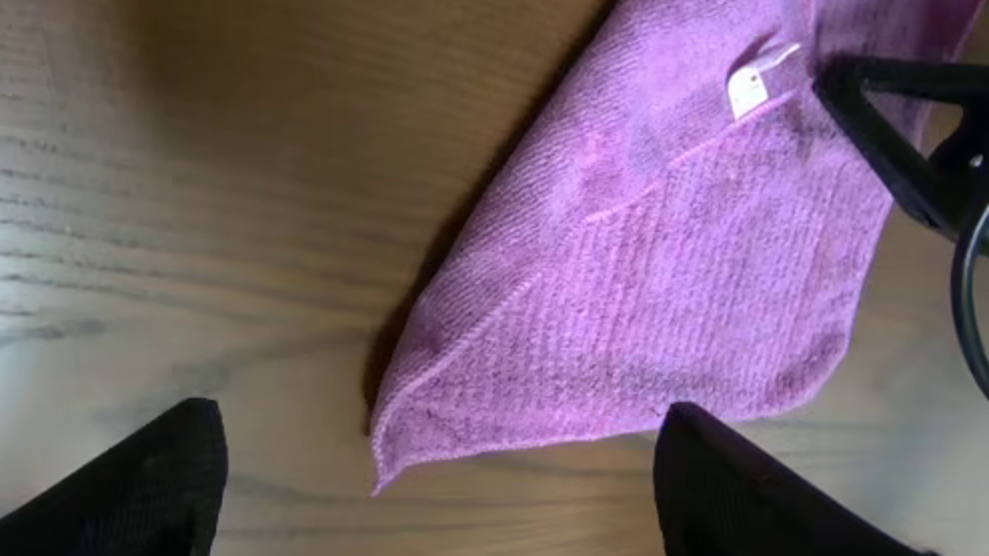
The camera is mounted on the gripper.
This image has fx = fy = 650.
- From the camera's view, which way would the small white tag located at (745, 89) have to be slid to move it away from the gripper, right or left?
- Right
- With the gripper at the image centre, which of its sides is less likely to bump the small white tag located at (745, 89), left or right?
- Left
